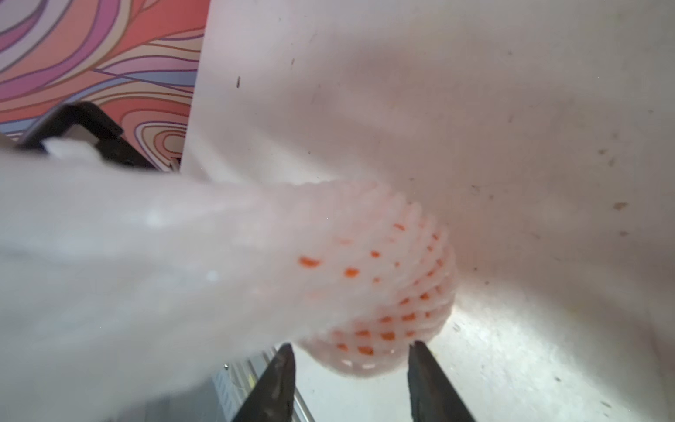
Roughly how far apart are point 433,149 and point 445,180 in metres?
0.019

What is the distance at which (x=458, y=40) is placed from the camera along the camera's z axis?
0.154m

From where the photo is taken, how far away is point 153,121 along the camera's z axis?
58.3 centimetres

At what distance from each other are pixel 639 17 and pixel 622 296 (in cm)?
9.7

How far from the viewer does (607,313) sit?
0.355 feet

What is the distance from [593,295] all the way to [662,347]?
0.87 inches

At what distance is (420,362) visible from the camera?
0.275 ft

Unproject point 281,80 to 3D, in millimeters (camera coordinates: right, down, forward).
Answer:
(-58, -127, 299)

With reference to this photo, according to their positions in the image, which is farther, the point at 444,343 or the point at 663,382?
the point at 444,343

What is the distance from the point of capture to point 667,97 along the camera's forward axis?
95 mm

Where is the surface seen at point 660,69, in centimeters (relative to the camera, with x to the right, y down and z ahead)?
(11.6, -4.7, 9.6)

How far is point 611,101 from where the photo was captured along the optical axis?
106mm

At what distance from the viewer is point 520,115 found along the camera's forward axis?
5.14 inches

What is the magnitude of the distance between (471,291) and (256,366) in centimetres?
24.7

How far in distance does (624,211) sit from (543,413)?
0.084m

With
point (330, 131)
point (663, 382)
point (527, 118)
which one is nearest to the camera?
point (663, 382)

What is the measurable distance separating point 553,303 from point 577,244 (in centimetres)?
2.6

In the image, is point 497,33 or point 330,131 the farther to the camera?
point 330,131

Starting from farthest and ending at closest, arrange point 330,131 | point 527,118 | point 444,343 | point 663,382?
1. point 330,131
2. point 444,343
3. point 527,118
4. point 663,382

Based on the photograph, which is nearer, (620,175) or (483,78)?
(620,175)

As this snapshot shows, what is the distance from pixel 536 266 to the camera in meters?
0.126

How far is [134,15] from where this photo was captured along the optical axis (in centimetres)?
50.2

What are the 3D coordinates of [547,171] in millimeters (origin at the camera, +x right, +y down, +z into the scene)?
(92, -16, 122)
